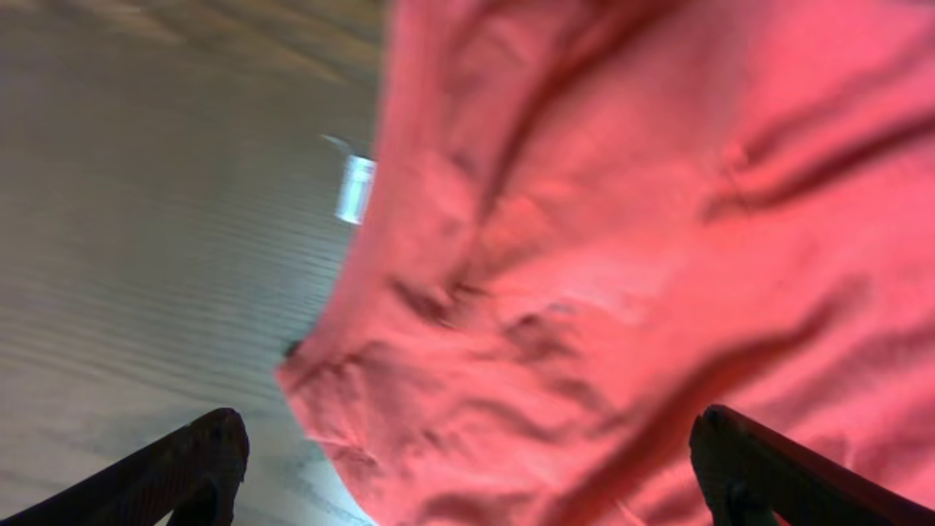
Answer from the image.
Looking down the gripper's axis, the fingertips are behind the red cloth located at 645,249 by 155 mm.
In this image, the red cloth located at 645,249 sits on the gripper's right.
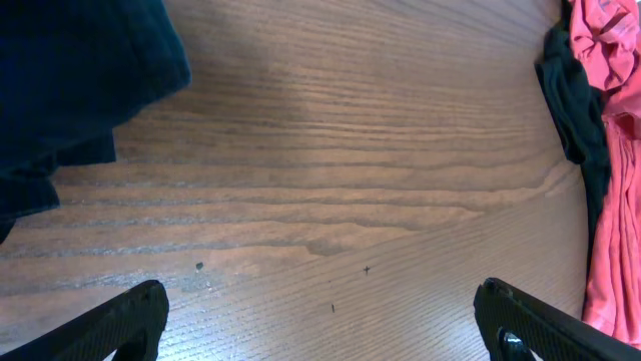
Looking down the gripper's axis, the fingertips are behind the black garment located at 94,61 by 5 mm.
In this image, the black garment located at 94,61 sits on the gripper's left.
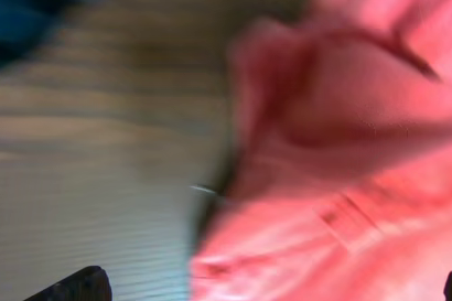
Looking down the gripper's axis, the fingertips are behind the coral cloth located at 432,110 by 125 mm.
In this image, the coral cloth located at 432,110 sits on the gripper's right.
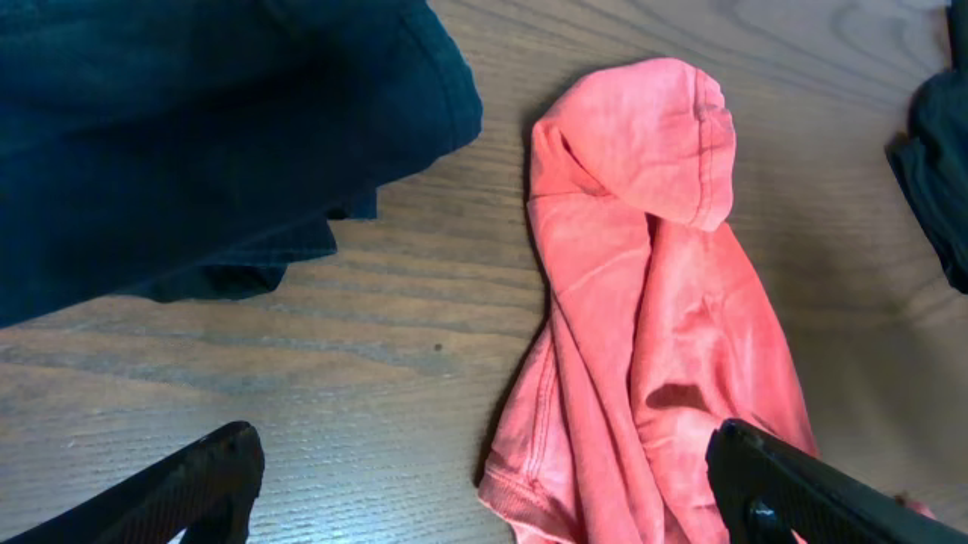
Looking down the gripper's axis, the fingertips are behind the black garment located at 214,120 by 54 mm.
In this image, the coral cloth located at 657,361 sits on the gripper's right.
